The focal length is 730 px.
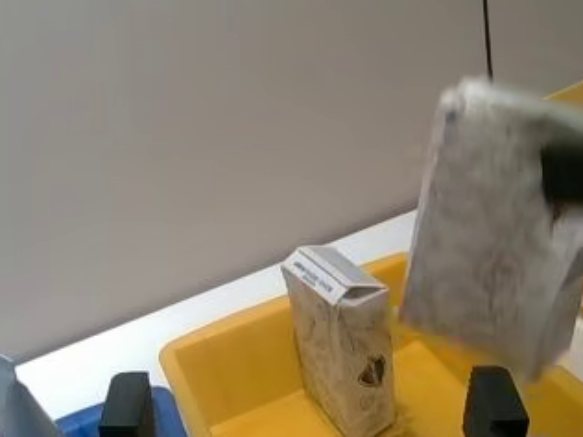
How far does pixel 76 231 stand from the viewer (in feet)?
1.80

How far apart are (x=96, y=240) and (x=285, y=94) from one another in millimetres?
190

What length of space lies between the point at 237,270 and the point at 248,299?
0.118 ft

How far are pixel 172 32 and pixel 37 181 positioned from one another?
0.476 ft

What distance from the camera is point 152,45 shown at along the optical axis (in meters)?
0.54

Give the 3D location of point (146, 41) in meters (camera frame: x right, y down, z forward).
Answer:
(-0.104, -0.125, 0.536)

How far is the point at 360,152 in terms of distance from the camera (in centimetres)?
65.8

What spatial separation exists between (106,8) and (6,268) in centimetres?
19.8

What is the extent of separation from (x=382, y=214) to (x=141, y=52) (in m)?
0.28

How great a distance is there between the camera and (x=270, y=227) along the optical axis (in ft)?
2.09

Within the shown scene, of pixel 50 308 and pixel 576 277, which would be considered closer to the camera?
pixel 576 277

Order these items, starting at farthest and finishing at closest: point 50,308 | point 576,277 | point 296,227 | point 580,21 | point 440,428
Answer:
point 580,21
point 296,227
point 50,308
point 440,428
point 576,277

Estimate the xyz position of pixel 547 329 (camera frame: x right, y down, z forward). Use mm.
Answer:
(95, 41, 269)

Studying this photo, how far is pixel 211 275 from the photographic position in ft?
2.04

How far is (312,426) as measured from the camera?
0.45 m

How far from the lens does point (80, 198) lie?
54.5 cm

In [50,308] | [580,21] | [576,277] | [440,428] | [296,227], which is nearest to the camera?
[576,277]

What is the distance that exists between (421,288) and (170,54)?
326 mm

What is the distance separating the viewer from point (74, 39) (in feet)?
1.68

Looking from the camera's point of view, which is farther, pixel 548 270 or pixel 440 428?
pixel 440 428

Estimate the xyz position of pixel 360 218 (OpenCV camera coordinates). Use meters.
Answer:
(0.064, 0.001, 0.682)

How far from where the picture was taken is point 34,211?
530 millimetres

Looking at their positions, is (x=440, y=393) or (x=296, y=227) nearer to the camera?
(x=440, y=393)
